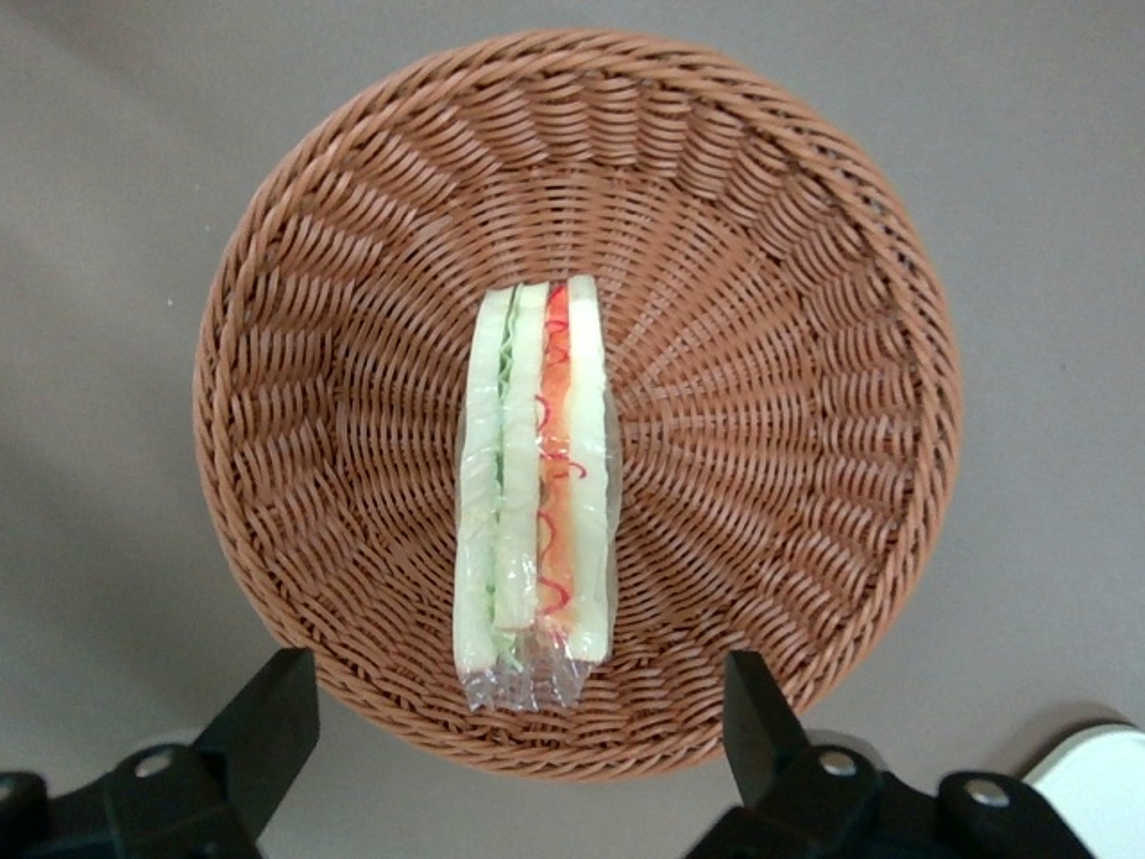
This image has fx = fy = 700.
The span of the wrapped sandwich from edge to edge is 2.1 inches.
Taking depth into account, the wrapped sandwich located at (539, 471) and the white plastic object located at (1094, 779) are 13.2 inches apart.
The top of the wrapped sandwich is 5.1 inches above the table.
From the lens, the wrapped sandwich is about 9.1 inches away.
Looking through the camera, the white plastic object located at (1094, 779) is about 13.7 inches away.
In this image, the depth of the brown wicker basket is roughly 11.6 inches.
